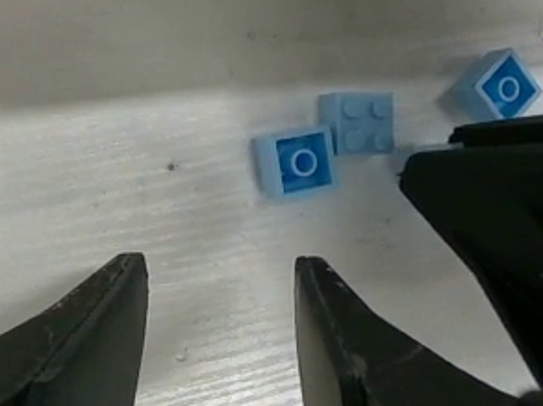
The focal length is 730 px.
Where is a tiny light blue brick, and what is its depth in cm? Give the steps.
Location: (499, 89)
Endpoints: (465, 112), (525, 68)
Size in the image = √((525 - 465)² + (112 - 68)²) = 74 px
Actual size ≈ 1.9 cm
Distance from the camera = focal length · actual size / size in the image = 730 · 1.9 / 74 = 18.7 cm
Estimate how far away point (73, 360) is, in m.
0.092
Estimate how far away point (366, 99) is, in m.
0.181
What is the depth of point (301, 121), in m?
0.183
